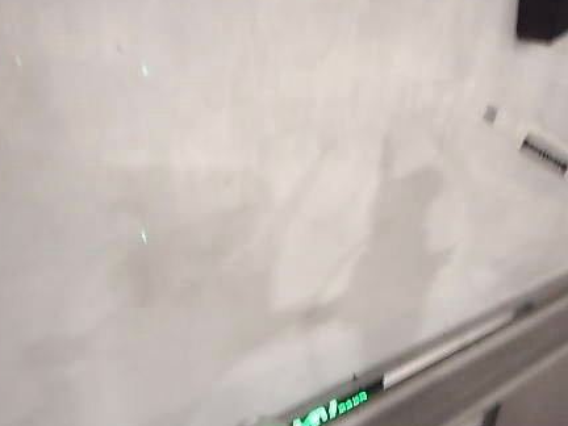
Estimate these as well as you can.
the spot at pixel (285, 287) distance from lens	421 millimeters
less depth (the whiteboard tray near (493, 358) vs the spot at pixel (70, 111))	The spot at pixel (70, 111)
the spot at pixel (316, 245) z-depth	423 millimeters
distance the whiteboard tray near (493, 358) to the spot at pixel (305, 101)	423 millimeters
